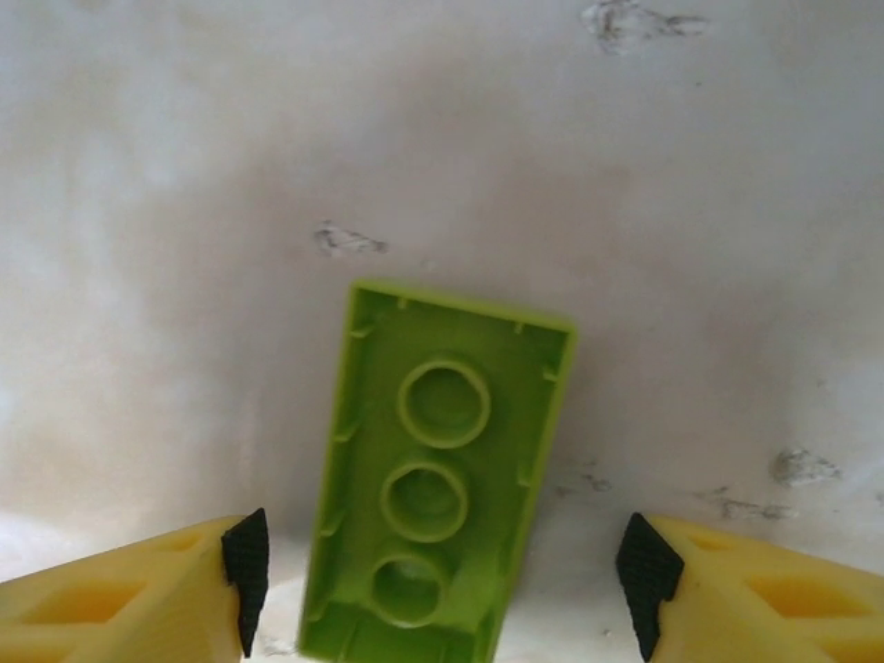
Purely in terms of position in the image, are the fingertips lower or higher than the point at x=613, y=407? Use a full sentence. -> The fingertips are lower in the image.
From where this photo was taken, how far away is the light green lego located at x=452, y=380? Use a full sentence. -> Relative to the camera, the light green lego sits at a depth of 3.3 in.
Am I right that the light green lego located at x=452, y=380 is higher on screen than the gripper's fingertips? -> Yes.
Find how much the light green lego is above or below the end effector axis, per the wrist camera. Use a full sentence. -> For the arm to point straight at the light green lego, its up/down shift in the gripper's own frame is 1.2 in up.
